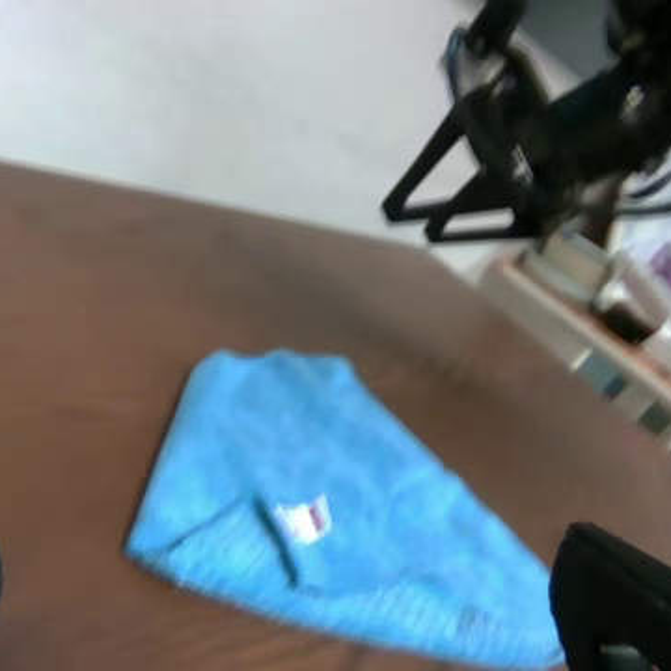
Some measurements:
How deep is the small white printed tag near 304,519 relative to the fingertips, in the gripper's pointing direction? Approx. 0.201 metres
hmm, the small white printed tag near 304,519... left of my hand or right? Right
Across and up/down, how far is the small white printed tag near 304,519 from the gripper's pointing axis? Right by 0.021 metres, down by 0.180 metres
